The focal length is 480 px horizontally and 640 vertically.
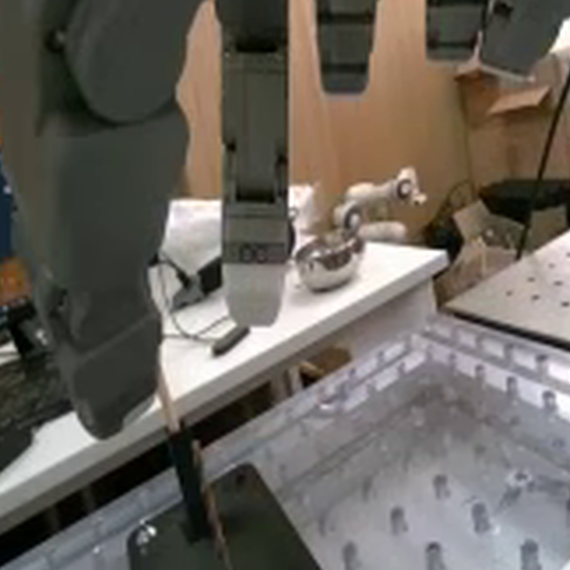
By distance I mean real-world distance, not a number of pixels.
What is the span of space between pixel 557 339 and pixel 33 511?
0.563 m

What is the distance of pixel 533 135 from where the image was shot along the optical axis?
8.973ft

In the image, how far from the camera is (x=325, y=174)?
275.3 centimetres

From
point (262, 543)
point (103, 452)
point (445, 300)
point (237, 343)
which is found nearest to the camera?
point (262, 543)

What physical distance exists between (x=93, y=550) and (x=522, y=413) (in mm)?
238

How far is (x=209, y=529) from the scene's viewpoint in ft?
0.771

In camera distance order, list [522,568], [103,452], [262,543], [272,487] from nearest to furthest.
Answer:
[522,568] < [262,543] < [272,487] < [103,452]

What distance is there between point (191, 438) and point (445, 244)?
119.61 inches

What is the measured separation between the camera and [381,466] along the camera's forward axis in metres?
0.252

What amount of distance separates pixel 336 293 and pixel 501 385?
1.534 feet

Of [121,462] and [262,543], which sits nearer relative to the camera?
[262,543]

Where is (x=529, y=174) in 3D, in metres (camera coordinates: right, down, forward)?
(1.493, -0.508, 2.817)

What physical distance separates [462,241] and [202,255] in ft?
7.567

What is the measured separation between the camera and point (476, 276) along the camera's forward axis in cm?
210.4

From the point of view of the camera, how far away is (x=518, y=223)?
233.1 cm

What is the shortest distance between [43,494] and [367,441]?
43.2 cm

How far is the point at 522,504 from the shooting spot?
0.198 meters

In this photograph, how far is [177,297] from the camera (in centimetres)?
105.1

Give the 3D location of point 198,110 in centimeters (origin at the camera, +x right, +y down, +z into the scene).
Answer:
(-43.2, -66.2, 242.8)

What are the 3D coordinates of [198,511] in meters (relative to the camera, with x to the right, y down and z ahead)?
(-0.040, 0.080, 0.235)

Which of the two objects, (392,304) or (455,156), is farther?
(455,156)

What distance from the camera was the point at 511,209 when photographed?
230.8cm

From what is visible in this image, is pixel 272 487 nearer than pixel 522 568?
No
